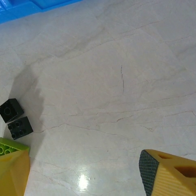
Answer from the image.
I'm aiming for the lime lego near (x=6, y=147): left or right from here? left
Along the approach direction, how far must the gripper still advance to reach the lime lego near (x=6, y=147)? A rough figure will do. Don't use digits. sixteen centimetres
